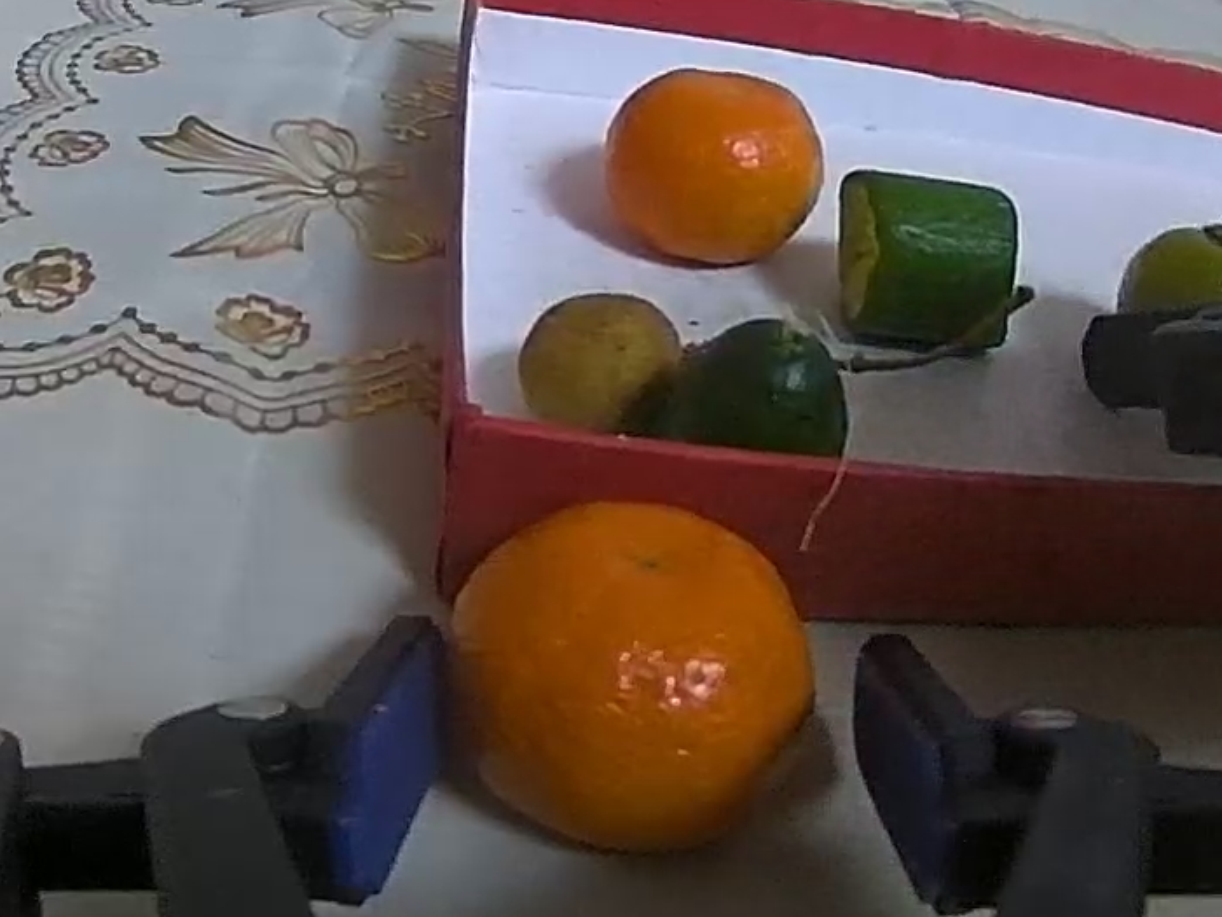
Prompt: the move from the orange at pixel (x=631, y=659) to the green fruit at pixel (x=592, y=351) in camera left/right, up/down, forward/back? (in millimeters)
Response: Left: 7 mm, up: 31 mm, forward: 66 mm.

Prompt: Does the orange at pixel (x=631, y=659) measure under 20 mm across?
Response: No.

